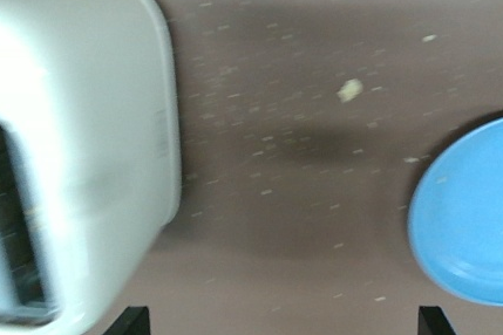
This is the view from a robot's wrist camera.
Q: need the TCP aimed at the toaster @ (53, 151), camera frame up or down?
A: up
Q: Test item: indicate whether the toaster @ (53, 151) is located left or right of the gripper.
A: left
